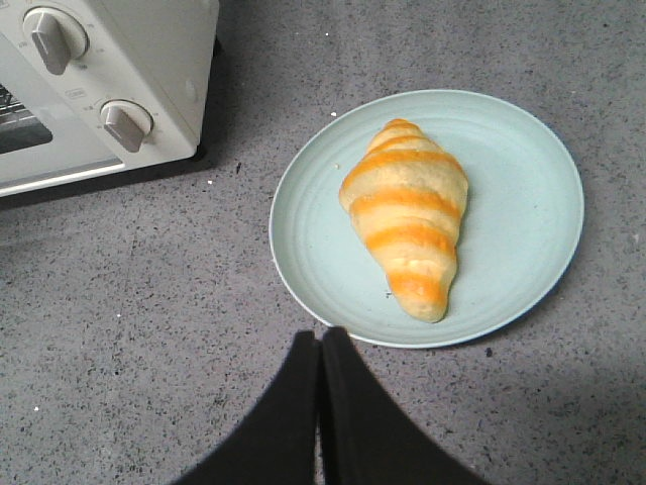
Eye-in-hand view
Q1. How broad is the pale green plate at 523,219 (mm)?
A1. 196mm

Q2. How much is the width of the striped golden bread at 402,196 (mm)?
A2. 73mm

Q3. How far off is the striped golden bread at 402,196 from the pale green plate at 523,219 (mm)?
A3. 83mm

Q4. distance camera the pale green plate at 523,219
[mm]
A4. 321mm

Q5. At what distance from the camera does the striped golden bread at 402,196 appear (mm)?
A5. 304mm

